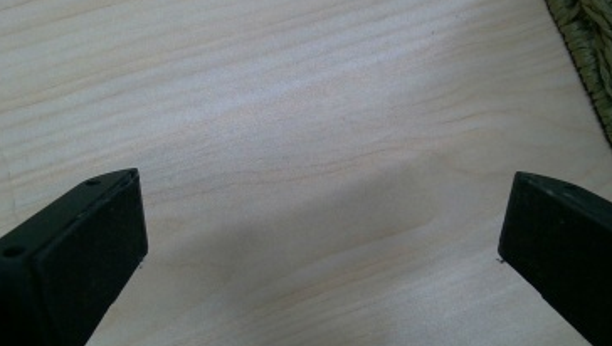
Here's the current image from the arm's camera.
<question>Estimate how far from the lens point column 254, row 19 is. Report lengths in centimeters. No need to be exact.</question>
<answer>approximately 13 cm</answer>
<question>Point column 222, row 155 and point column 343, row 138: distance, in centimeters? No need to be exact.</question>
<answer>approximately 4 cm</answer>
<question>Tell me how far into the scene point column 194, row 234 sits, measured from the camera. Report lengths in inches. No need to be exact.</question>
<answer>approximately 5 in</answer>
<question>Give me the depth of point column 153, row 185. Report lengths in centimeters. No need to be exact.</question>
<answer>approximately 12 cm</answer>
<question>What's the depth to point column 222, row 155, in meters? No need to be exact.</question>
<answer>approximately 0.13 m</answer>
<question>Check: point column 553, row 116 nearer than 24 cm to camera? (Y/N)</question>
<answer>Y</answer>
